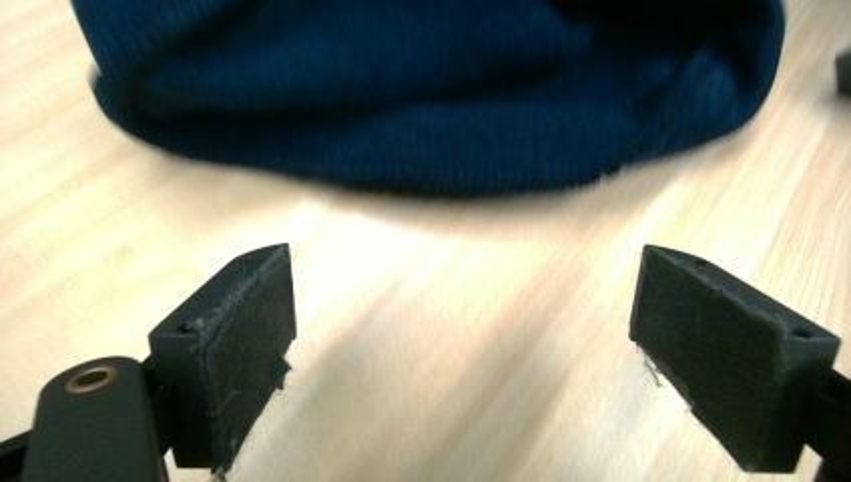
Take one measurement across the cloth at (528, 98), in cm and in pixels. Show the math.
Real span: about 23.6 cm
Edges: (97, 98), (763, 98)
Span in pixels = 763 - 97 = 666 px
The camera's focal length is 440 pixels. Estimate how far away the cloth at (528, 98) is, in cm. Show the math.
Distance from the camera = focal length * real span / span in pixels = 440 * 23.6 / 666 = 15.6 cm
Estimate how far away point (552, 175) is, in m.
0.146
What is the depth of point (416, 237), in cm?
13.5
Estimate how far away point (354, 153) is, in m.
0.145
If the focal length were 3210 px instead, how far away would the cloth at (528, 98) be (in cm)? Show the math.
Distance from the camera = focal length * real span / span in pixels = 3210 * 23.6 / 666 = 113.7 cm
